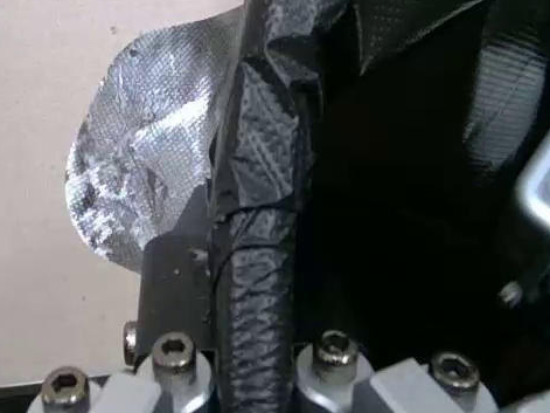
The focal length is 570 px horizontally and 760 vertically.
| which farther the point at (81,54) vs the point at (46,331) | point at (46,331) |
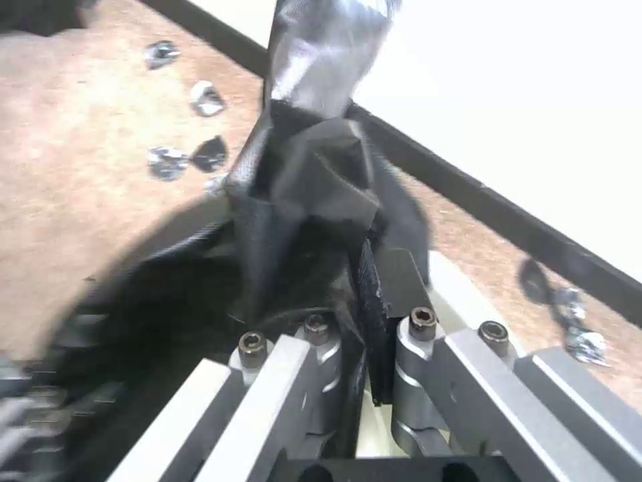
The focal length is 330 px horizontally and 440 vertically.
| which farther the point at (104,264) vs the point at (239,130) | point at (239,130) |
